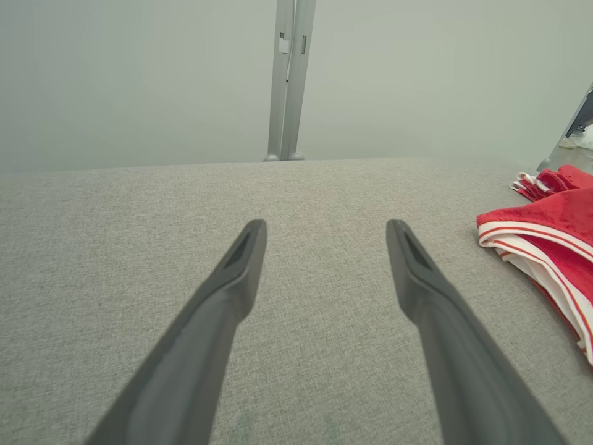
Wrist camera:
1. Taking depth into account, what's the distance between the spot at (x=362, y=223) and the spot at (x=294, y=80)?
about 462mm
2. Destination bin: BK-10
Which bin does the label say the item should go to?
BK-10
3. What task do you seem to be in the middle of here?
Probably handling or folding a garment
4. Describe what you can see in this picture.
Two grey gripper fingers reach over a flat grey fabric-like surface, with a red and white striped-edge cloth item at the right and a pale wall with metal uprights behind.
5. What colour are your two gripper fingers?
Dark grey
6. how far away is the spot at (x=294, y=80) from the camera in this shot
about 640mm
